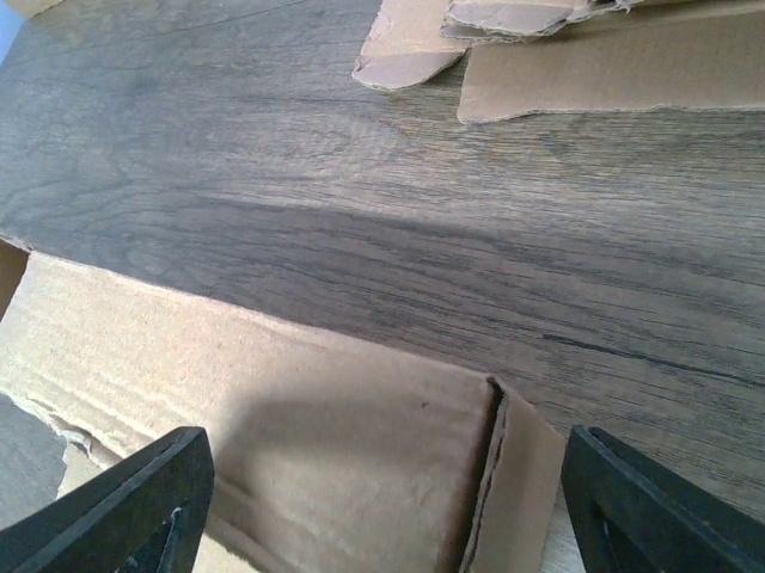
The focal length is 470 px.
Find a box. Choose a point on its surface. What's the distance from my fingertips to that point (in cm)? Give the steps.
Where the fingertips would meet: at (387, 454), depth ≈ 9.5 cm
Box: at (367, 456), depth ≈ 8.5 cm
Ahead = object depth - fingertip depth = 8.5 - 9.5 = -1.0 cm
Right of the fingertips ≈ -0.4 cm
Down from the fingertips ≈ -0.3 cm
Distance = √(ahead² + right² + down²) = √((-1.0)² + (-0.4)² + (-0.3)²) = 1.1 cm
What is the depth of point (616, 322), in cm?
15.5
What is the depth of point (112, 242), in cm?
31.9
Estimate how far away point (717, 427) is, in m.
0.13
